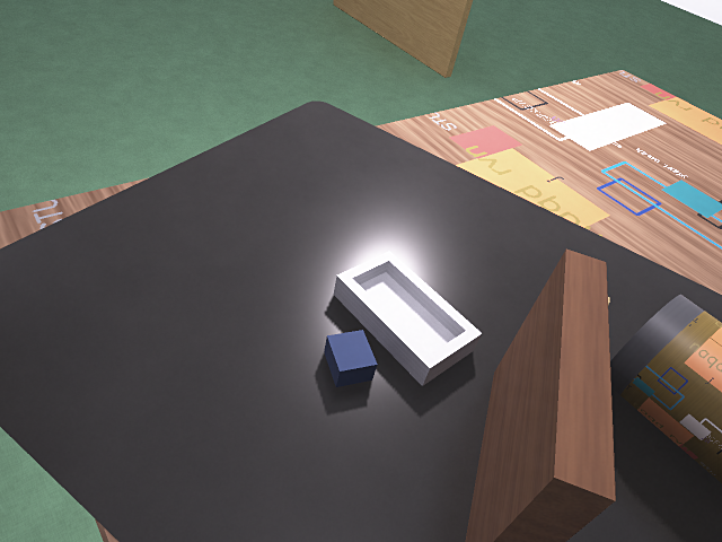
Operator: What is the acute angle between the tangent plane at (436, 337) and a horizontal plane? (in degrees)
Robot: roughly 0°
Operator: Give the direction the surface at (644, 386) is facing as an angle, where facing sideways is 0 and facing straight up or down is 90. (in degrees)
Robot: roughly 2°
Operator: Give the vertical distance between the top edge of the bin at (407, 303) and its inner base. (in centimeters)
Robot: roughly 1.1 centimetres
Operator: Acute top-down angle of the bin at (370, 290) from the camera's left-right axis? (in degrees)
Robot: roughly 50°
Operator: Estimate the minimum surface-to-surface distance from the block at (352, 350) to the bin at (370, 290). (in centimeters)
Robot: roughly 1.3 centimetres
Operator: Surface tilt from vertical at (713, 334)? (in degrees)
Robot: roughly 85°
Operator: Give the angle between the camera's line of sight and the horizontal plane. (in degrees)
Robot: roughly 43°
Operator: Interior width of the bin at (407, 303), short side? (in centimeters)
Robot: roughly 3.3 centimetres
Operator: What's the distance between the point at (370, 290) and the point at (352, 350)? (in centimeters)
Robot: roughly 6.0 centimetres
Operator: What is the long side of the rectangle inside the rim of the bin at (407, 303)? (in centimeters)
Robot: roughly 7.3 centimetres
